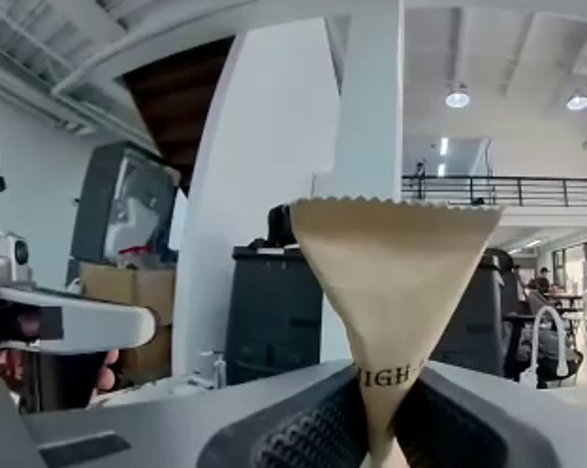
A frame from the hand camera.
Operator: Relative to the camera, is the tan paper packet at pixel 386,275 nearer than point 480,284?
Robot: Yes
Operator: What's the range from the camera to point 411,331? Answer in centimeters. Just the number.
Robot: 8
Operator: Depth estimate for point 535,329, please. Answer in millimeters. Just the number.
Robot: 630
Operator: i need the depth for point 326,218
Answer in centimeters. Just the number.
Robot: 9
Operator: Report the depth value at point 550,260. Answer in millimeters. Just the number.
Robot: 5044
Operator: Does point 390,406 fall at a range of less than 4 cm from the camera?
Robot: No
